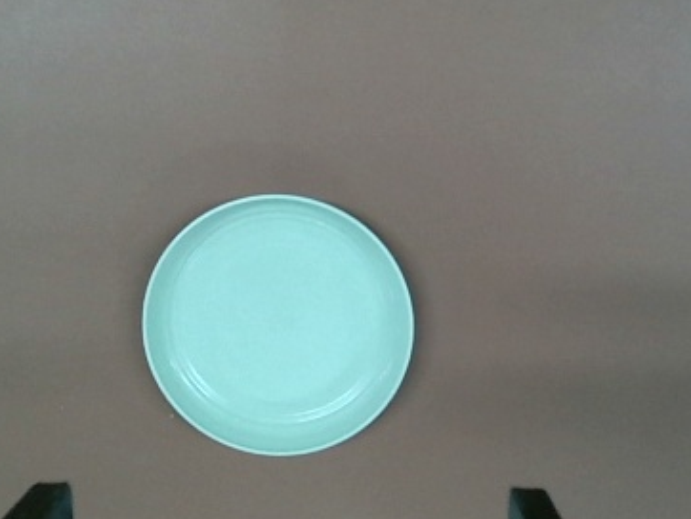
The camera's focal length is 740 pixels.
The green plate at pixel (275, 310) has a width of 19.8 cm.
